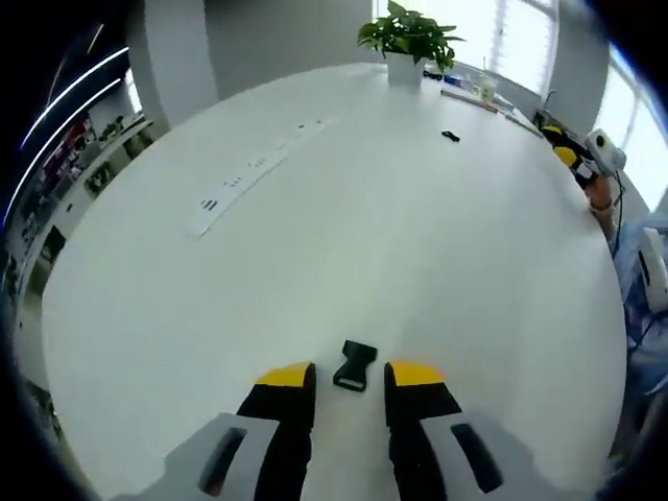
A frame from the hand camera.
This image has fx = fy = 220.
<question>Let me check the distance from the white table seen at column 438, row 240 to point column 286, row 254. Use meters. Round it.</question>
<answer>Best guess: 0.13m.</answer>
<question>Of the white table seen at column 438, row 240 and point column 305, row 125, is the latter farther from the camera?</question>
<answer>yep</answer>
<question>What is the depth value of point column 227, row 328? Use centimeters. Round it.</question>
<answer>Maybe 14cm.</answer>
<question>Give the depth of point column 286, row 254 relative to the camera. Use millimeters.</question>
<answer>Close to 170mm.</answer>
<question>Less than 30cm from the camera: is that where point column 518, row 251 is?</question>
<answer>yep</answer>
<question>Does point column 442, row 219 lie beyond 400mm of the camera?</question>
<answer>nope</answer>
